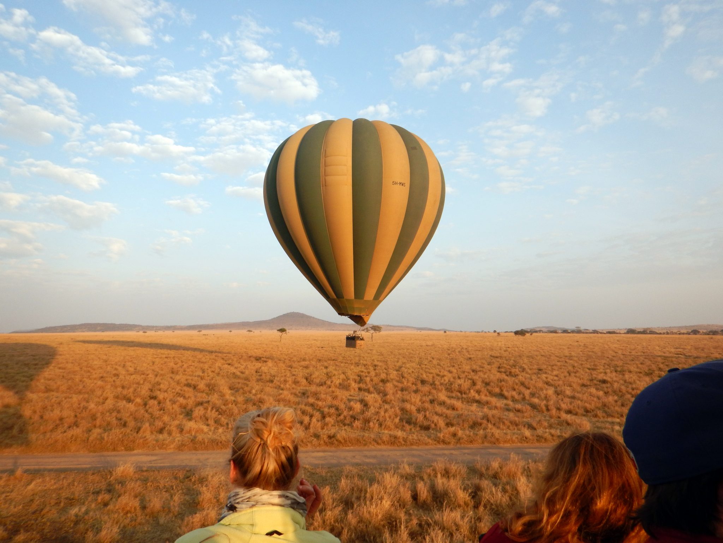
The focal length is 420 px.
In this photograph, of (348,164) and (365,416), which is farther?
(348,164)

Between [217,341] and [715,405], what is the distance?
6477 centimetres

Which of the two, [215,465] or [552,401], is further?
[552,401]

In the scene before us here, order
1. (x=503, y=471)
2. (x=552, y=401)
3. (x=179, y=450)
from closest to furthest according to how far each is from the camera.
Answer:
(x=503, y=471), (x=179, y=450), (x=552, y=401)

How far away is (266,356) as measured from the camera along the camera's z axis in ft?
105

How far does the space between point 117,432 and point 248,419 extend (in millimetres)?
10970

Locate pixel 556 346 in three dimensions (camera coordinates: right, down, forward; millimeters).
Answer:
(21288, 8203, 46250)

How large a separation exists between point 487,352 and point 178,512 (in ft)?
109

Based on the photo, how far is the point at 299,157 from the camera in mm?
17141

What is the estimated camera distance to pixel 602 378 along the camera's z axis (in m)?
20.8

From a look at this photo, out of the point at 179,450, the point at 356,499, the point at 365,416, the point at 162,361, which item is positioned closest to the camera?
the point at 356,499

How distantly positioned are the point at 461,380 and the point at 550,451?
18.5 m

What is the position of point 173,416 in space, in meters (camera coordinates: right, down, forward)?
(-5.65, 4.36, 12.69)

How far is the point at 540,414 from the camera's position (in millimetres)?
13852

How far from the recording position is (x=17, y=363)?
25.5 meters

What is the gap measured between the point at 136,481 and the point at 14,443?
528 centimetres

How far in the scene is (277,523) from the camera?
194cm

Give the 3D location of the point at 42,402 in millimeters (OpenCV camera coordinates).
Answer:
(-10527, 4324, 13945)

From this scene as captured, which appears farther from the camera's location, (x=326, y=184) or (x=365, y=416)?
(x=326, y=184)

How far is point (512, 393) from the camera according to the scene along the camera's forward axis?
662 inches

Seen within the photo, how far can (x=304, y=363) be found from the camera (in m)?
26.5

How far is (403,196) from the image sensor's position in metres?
16.8

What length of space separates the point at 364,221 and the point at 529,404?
9.10 m
